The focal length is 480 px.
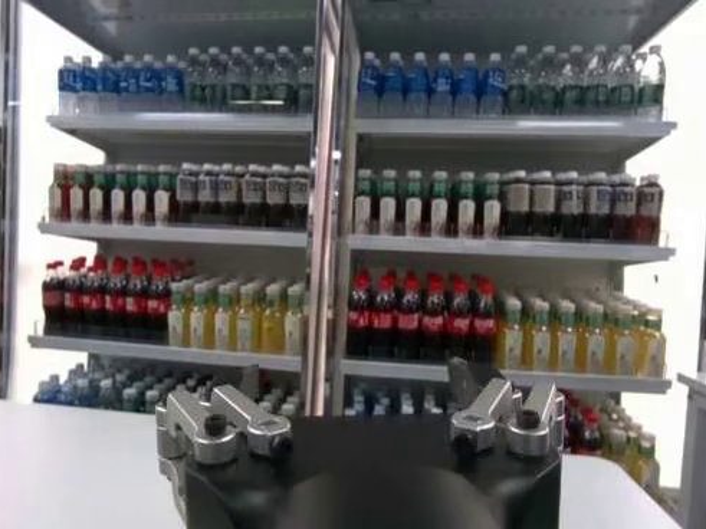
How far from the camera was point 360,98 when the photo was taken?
1.392 metres

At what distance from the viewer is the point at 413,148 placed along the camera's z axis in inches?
61.29

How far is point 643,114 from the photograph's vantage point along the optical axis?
4.350 feet

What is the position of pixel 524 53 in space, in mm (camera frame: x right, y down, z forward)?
(479, -590, 1347)

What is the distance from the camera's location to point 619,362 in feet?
4.191

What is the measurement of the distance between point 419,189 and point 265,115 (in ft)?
1.674

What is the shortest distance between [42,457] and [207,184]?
0.987 metres

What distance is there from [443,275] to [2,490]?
131.9 cm

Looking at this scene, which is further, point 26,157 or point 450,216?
point 26,157

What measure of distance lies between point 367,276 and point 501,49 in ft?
3.040

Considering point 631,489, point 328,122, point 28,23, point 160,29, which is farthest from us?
point 28,23

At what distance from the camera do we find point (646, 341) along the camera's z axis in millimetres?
1268

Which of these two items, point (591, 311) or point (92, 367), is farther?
point (92, 367)

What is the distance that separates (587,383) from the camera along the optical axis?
1267 millimetres

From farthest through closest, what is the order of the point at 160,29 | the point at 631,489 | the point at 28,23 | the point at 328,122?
the point at 28,23 → the point at 160,29 → the point at 328,122 → the point at 631,489

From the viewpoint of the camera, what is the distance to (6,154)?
2053 mm

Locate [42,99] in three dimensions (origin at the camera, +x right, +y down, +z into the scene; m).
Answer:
(-1.391, -0.736, 2.103)

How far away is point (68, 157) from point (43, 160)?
0.416ft

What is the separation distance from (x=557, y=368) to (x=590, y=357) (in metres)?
0.090

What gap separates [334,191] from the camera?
126.9 centimetres

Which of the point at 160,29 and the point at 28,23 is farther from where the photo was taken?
the point at 28,23

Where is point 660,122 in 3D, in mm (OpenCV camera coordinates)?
(820, -377, 1282)

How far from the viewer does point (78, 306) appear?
1.445m
